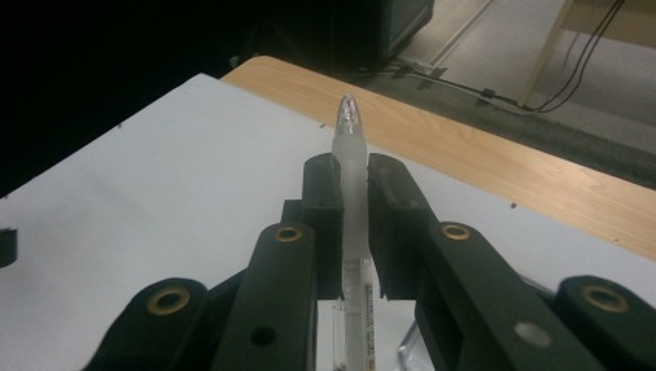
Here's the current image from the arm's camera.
The spot at pixel (652, 215) vs the translucent white pen @ (353, 201), which is nearer the lens? -> The translucent white pen @ (353, 201)
The spot at pixel (423, 280) vs the spot at pixel (624, 71), which is nearer the lens? -> The spot at pixel (423, 280)
The spot at pixel (580, 87) vs the spot at pixel (50, 98), which is nearer the lens? -> The spot at pixel (50, 98)
how far away is the spot at pixel (423, 280) from the translucent white pen @ (353, 201)
Roughly is fine. Say it as you would aloud. -> Three centimetres
depth from camera for the spot at pixel (243, 178)
Roughly is fine. Say it as you would aloud. -> Thirty-two centimetres
How much distance lies between the spot at pixel (50, 98) and the spot at pixel (580, 87), point to point? Roughly is fine. Say it as you would aloud. -> One hundred ninety-seven centimetres
Tell me how far into the scene the spot at pixel (47, 302) sits, measured from the camera. Roughly is fine. Say it as you would aloud. -> Twenty-five centimetres
How much is the distance from the spot at pixel (624, 71) to the spot at pixel (243, 178)? Roughly is fine. Say it as you would aloud. -> Two hundred one centimetres
